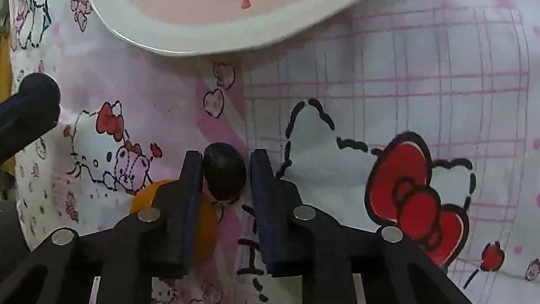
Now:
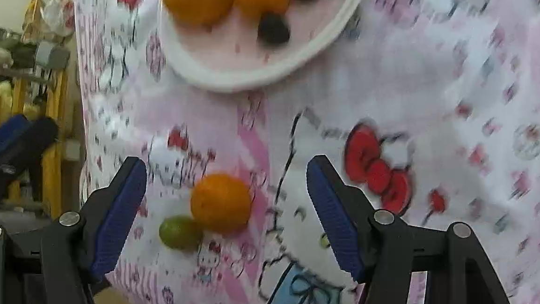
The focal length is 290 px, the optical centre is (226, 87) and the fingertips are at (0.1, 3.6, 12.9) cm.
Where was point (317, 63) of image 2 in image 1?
[338, 19]
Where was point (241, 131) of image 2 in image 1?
[202, 120]
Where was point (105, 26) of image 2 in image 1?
out of view
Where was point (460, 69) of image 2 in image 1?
out of view
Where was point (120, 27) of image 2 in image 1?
out of view
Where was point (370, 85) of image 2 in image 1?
[430, 71]
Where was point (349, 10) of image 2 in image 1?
out of view
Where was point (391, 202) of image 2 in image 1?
[431, 252]
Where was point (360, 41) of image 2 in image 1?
out of view
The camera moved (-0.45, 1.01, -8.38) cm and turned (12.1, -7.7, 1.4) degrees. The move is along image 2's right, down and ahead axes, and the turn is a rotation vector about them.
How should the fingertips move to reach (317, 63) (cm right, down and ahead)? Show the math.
In image 1: (338, 19)
Lens distortion: small
Without the rotation = (338, 19) rotated by (-12.1, 7.7, -1.4) degrees = (381, 76)
Shift in x = 381 - 317 = 64 px
Pixels from centre = 381 - 226 = 155 px
Depth = (focal length * move right - pixels from centre * move ahead) / shift = (290 * (-0.45) - 155 * (-8.38)) / 64 = (-130.5 - (-1298.9)) / 64 = 1168.4 / 64 = 18.3 cm
Right of the camera: about 6.0 cm
Down from the camera: about -1.6 cm
Offset = (right, down, depth) - fingertips = (6.0, -1.6, 18.3) - (0.1, 3.6, 12.9) = (5.9, -5.2, 5.4) cm
If I closed now, would that point be between the fingertips? no
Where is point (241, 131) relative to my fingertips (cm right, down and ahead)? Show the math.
In image 1: (202, 120)
Lens distortion: small
Without the rotation = (202, 120) rotated by (-12.1, 7.7, -1.4) degrees = (243, 185)
Shift in y = 185 - 131 = 54 px
Pixels from centre = 185 - 87 = 98 px
Depth = (focal length * move down - pixels from centre * move ahead) / shift = (290 * 1.01 - 98 * (-8.38)) / 54 = (292.9 - (-821.24)) / 54 = 1114.14 / 54 = 20.6 cm
Right of the camera = (x - centre x) * depth / focal length = (241 - 226) * 20.6 / 290 = 1.1 cm
Down from the camera = (y - centre y) * depth / focal length = (131 - 87) * 20.6 / 290 = 3.1 cm
Offset = (right, down, depth) - fingertips = (1.1, 3.1, 20.6) - (0.1, 3.6, 12.9) = (1.0, -0.5, 7.7) cm
If I closed now, would that point be between the fingertips? no
